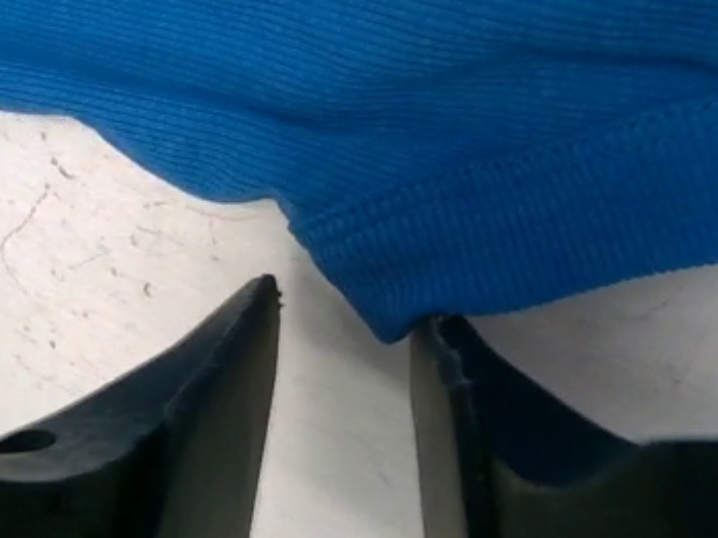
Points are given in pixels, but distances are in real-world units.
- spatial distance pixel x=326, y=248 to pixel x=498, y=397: 0.06 m
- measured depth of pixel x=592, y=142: 0.12 m
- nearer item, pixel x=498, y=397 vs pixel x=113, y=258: pixel x=498, y=397
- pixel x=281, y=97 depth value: 0.14 m
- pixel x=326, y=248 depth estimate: 0.14 m
